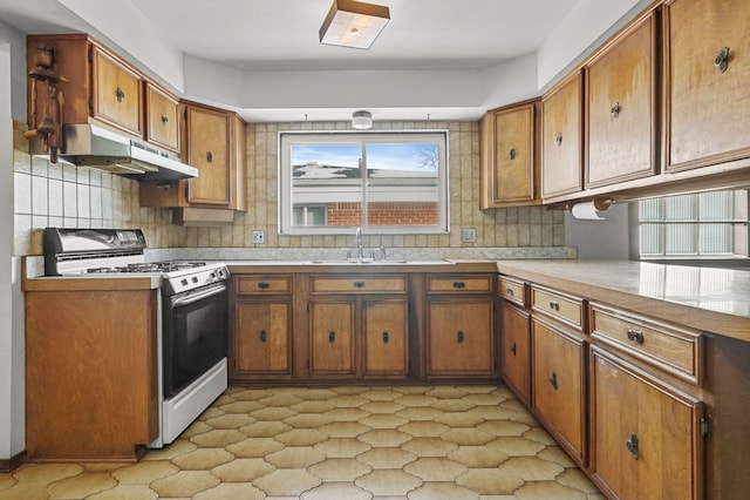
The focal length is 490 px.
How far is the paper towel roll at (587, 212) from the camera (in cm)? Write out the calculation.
Opposite edges: (570, 211), (601, 211)
Physical size ~ 18.5 cm
Size in the image = 601 - 570 = 31 px
Depth = focal length * physical size / size in the image = 490 * 18.5 / 31 = 292.4 cm
